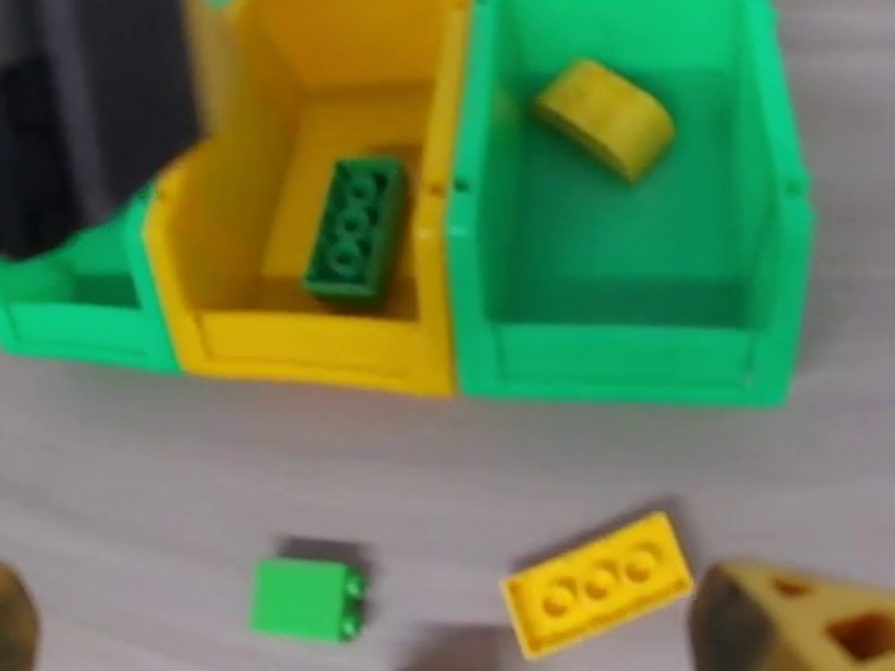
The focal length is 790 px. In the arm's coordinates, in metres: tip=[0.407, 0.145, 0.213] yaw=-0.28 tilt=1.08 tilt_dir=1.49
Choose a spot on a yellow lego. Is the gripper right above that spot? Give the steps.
Yellow lego: at (606, 114)
Spot straight below the gripper: (567, 639)
Gap right in the image ≈ 0.041 m
Gap up in the image ≈ 0.208 m
Image right, in the arm's axes = (cos(yaw), sin(yaw)) = (cos(-0.28), sin(-0.28)) = (0.961, -0.276)
Image up, in the arm's axes = (-sin(yaw), cos(yaw)) = (0.276, 0.961)
Move = gap right × image right + gap up × image up = 0.041 × (0.961, -0.276) + 0.208 × (0.276, 0.961) = (0.097, 0.189) m
Target = tip + move = (0.407, 0.145) + (0.097, 0.189) = (0.504, 0.334) m
Length of the move = √(0.097² + 0.189²) = 0.212 m
Lined up (within 0.02 m)? 0.212 ≥ 0.02, so no
